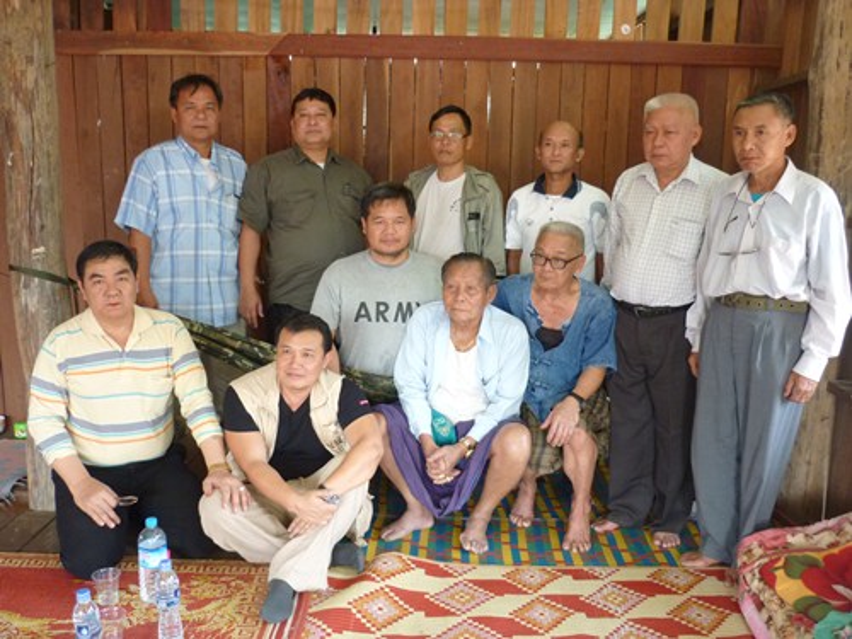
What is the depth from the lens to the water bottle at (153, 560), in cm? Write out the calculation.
Edges: (153, 516), (153, 604)
Real size across the view ≈ 27.2 cm
Size in the image = 604 − 516 = 88 px
Focal length ≈ 810 px
Depth = focal length × real size ÷ size in the image = 810 × 27.2 ÷ 88 = 250.4 cm
